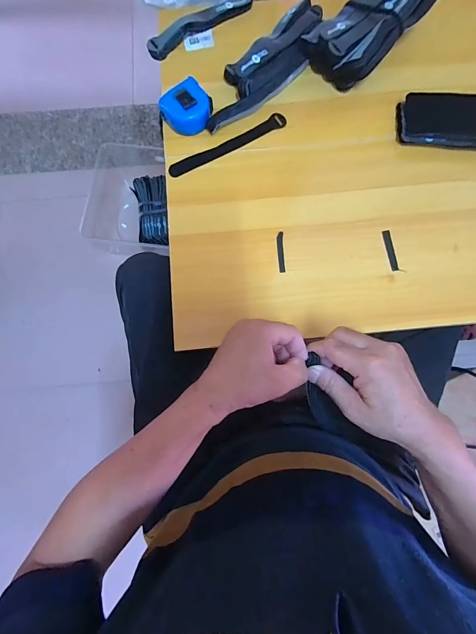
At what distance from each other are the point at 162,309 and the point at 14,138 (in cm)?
109.2

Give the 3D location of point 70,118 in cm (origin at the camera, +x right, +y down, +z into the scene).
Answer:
(-57.4, -68.4, 108.6)

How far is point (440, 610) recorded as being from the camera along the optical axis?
0.203 metres

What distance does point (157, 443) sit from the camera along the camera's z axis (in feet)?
0.959

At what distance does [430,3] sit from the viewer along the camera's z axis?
0.477 meters

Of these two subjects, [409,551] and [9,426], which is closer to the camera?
[409,551]

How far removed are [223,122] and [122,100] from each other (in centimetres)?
85.5

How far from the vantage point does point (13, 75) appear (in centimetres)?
121.3

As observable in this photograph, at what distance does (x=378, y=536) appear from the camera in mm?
264

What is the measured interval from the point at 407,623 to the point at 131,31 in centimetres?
167.0

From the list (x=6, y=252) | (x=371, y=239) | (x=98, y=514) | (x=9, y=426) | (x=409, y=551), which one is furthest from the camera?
(x=6, y=252)

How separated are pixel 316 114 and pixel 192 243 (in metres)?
0.283

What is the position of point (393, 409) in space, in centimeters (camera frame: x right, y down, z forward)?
(14.0, 8.3, 28.5)

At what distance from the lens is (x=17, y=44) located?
4.024 feet

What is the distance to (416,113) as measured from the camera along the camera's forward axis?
1.578 feet

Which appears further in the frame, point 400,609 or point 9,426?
point 9,426

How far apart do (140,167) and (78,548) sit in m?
1.043

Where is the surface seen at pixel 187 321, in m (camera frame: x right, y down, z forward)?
(-0.068, 0.006, 0.428)

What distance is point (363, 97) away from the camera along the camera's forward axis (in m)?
0.495

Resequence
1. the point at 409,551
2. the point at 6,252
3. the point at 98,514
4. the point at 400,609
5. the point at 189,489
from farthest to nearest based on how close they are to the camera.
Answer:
the point at 6,252
the point at 189,489
the point at 98,514
the point at 409,551
the point at 400,609

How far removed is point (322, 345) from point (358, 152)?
338 millimetres

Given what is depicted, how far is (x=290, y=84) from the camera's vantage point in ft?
1.652

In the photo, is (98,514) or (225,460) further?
(225,460)
